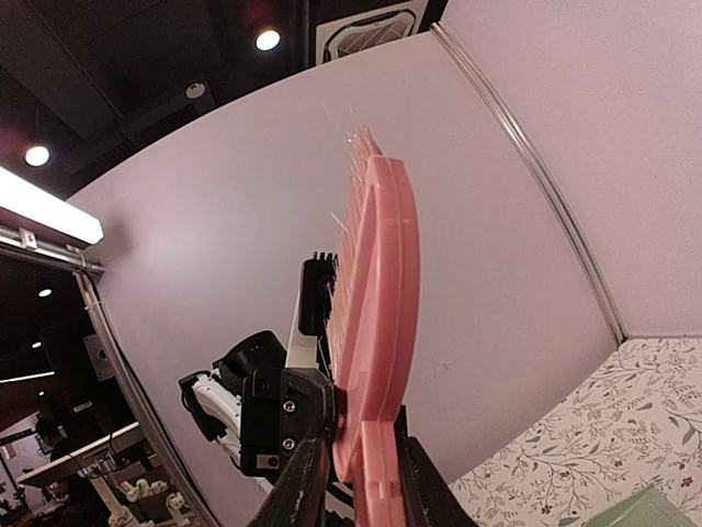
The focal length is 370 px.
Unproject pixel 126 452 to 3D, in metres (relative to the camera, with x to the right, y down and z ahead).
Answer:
(-0.561, 0.475, 0.728)

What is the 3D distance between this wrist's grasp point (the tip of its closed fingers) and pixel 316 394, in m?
0.076

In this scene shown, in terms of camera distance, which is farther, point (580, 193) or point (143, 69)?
point (143, 69)

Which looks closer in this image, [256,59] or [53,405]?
[256,59]

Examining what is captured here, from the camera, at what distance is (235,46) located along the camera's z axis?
8.079ft

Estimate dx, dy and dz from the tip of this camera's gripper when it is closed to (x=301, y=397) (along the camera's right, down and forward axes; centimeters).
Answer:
(-2.9, 2.0, 9.5)

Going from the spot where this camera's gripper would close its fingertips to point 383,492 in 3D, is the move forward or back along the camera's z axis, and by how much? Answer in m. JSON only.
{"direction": "back", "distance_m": 0.026}

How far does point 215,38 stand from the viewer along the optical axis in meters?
2.282

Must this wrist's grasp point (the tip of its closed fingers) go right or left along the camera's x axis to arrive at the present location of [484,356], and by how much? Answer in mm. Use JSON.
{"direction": "right", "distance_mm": 277}

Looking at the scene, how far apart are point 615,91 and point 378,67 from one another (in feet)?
1.789

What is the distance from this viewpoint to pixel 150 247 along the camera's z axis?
708 millimetres

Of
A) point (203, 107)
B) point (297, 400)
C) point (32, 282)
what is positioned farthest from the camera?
point (32, 282)

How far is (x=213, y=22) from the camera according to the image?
2.124m

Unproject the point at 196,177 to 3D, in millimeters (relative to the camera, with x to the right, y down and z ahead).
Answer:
(-333, -179, 741)

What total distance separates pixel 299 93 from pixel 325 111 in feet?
0.251

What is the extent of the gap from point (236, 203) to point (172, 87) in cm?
246.0

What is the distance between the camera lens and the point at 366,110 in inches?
31.66

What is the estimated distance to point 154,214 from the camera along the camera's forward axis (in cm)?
72.0

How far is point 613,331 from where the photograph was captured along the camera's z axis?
2.512 ft

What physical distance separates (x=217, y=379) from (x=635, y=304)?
2.830 feet

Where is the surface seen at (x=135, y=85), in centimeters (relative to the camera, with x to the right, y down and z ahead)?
(-161.3, -130.9, 224.8)

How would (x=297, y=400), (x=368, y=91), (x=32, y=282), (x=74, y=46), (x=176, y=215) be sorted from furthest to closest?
(x=32, y=282) > (x=74, y=46) > (x=368, y=91) > (x=176, y=215) > (x=297, y=400)

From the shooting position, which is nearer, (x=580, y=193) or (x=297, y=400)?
(x=297, y=400)

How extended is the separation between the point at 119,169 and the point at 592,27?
3.347ft

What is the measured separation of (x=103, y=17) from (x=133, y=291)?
2048 mm

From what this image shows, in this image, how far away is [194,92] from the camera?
2515mm

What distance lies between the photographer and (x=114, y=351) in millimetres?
653
